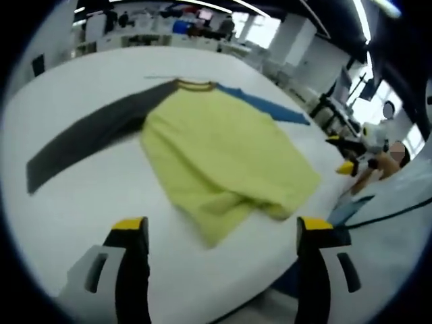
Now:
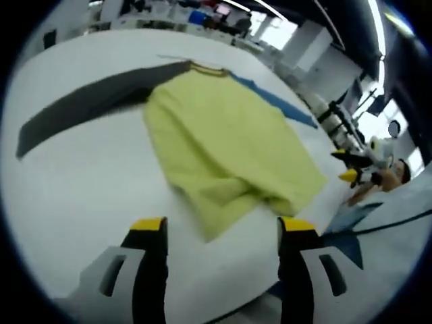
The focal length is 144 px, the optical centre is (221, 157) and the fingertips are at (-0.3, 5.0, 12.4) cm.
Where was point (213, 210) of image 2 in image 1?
[212, 221]
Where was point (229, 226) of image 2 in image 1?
[227, 233]
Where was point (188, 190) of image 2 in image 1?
[188, 207]
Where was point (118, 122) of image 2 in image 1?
[118, 153]
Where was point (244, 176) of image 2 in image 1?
[236, 189]
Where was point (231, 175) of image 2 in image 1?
[226, 190]
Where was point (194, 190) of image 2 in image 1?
[194, 206]
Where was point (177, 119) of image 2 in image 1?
[171, 142]
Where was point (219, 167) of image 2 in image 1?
[213, 183]
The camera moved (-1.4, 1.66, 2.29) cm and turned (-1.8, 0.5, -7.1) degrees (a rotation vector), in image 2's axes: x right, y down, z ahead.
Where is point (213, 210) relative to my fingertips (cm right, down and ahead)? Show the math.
In image 1: (212, 221)
Lens distortion: small
Corrected for the turn = (212, 221) rotated by (1.8, -0.5, 7.1) degrees = (203, 214)
Shift in x = 203 − 213 = -10 px
Pixels from centre = 203 − 221 = -18 px
Depth = (focal length × move right − pixels from centre × move ahead) ÷ shift = (144 × (-1.4) − (-18) × 2.29) ÷ (-10) = (-201.6 − (-41.22)) ÷ (-10) = -160.38 ÷ (-10) = 16.0 cm
Right of the camera ≈ -1.0 cm
Down from the camera ≈ 6.2 cm
From the fingertips = (right, down, depth) − fingertips = (-1.0, 6.2, 16.0) − (-0.3, 5.0, 12.4) = (-0.7, 1.2, 3.6) cm
Would the fingertips close on that exact spot? no
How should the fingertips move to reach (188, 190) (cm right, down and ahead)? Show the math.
In image 1: (188, 207)
Lens distortion: small
Corrected for the turn = (188, 207) rotated by (1.8, -0.5, 7.1) degrees = (181, 198)
Shift in y = 198 − 190 = 8 px, too small to triangulate
Estimated depth ≈ 14.1 cm
Right of the camera = (x − centre x) × depth ÷ focal length = (188 − 221) × 14.1 ÷ 144 = -3.2 cm
Down from the camera = (y − centre y) × depth ÷ focal length = (190 − 157) × 14.1 ÷ 144 = 3.2 cm
From the fingertips = (right, down, depth) − fingertips = (-3.2, 3.2, 14.1) − (-0.3, 5.0, 12.4) = (-2.9, -1.8, 1.7) cm
Would the fingertips close on that exact spot? no
